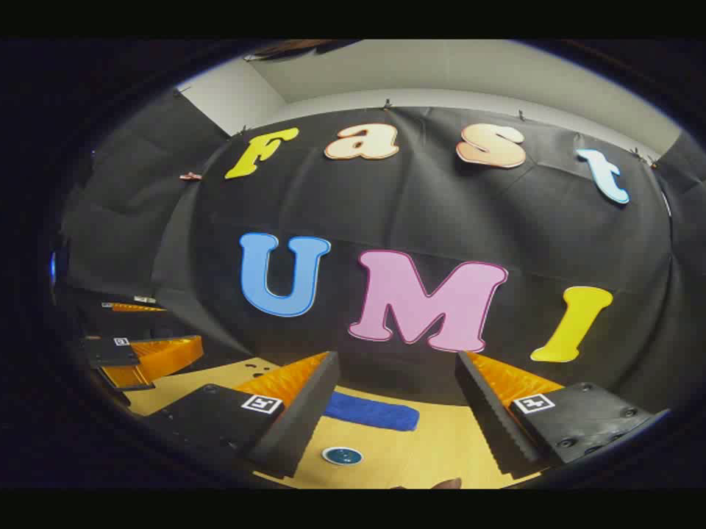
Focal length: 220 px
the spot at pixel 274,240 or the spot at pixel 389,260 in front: spot at pixel 389,260
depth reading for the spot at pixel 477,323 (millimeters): 453
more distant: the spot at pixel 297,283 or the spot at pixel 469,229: spot at pixel 297,283
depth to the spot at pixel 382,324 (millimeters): 541
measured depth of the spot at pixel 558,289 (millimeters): 370
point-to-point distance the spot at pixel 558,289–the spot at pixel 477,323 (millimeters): 251
